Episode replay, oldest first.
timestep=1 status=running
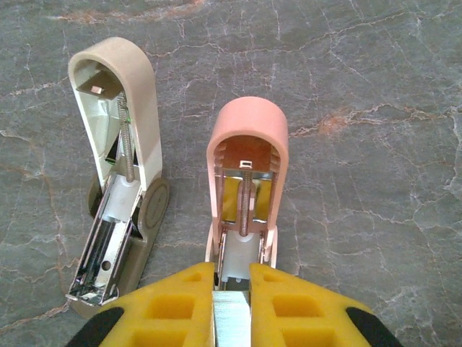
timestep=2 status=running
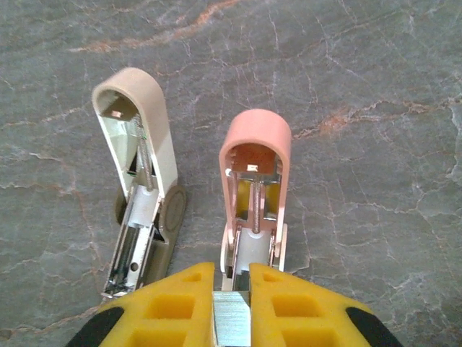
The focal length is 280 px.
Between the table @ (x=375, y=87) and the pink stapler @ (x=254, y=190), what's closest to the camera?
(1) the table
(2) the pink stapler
(2) the pink stapler
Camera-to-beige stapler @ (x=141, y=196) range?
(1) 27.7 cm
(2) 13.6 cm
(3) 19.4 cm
(2) 13.6 cm
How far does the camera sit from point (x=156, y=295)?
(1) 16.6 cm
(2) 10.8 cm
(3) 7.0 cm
(3) 7.0 cm
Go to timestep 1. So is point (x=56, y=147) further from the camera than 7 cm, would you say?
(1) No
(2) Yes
(2) Yes
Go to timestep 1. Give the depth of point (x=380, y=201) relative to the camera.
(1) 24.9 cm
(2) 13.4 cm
(2) 13.4 cm
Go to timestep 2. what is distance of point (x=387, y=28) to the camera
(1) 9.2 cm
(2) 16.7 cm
(2) 16.7 cm
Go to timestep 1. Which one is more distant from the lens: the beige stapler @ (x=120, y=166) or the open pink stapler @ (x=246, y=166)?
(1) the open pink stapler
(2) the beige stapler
(2) the beige stapler
